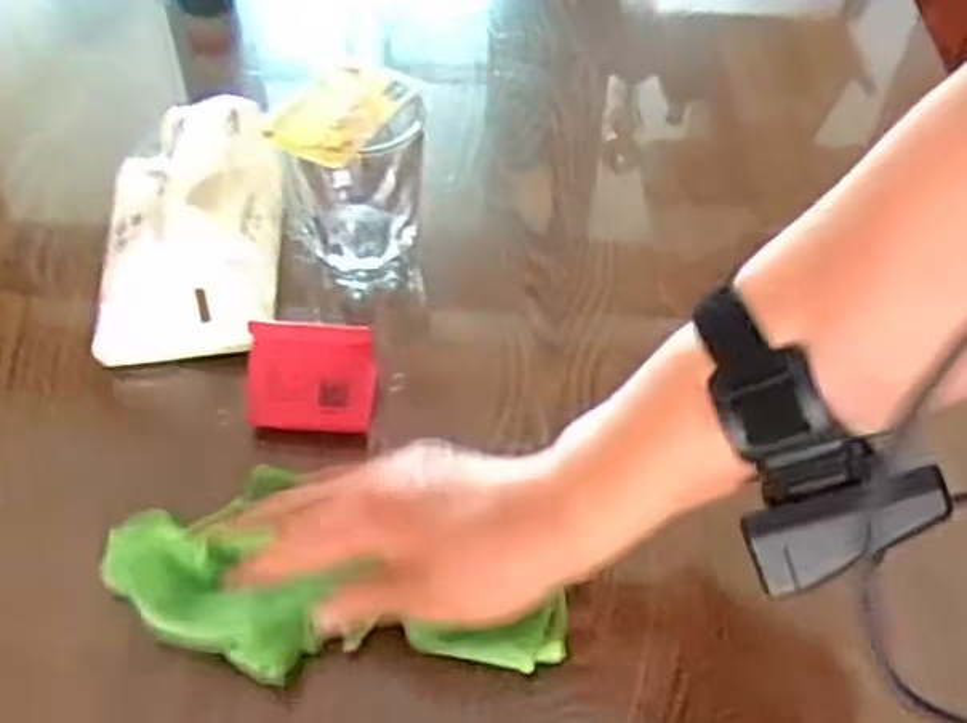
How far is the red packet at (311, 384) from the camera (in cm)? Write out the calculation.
Opposite edges: (247, 378), (377, 378)
Physical size ≈ 6.3 cm
Size in the image = 377 − 247 = 130 px
Focal length ≈ 990 px
Distance = focal length × physical size ÷ size in the image = 990 × 6.3 ÷ 130 = 48.0 cm
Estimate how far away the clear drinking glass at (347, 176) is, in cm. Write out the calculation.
Opposite edges: (353, 66), (353, 300)
Physical size ≈ 12.8 cm
Size in the image = 300 − 66 = 234 px
Distance = focal length × physical size ÷ size in the image = 990 × 12.8 ÷ 234 = 54.2 cm
